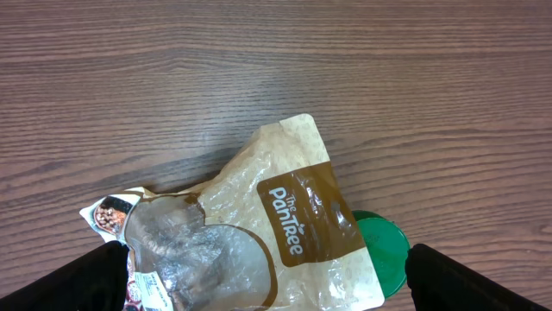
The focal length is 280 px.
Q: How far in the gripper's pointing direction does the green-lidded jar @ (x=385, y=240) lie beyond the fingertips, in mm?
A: 93
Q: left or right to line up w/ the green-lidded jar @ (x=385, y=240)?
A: right
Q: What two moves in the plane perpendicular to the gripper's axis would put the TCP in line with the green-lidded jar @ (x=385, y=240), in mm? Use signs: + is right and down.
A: [84, 75]
